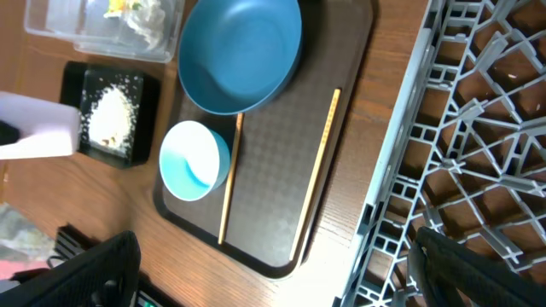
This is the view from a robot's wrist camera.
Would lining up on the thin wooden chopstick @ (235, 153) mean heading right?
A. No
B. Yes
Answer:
A. No
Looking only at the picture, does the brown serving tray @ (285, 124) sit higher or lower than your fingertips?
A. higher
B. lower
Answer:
A. higher
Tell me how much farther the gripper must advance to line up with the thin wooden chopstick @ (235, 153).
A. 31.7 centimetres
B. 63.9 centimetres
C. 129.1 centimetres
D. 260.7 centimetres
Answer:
A. 31.7 centimetres
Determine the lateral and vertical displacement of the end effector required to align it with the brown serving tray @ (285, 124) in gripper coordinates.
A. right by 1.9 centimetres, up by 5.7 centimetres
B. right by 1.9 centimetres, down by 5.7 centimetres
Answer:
B. right by 1.9 centimetres, down by 5.7 centimetres
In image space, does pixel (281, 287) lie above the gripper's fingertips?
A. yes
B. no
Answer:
B. no
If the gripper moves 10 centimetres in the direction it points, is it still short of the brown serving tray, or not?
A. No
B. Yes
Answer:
B. Yes
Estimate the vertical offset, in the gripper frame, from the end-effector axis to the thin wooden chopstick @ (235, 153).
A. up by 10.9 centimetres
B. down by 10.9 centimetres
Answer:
B. down by 10.9 centimetres
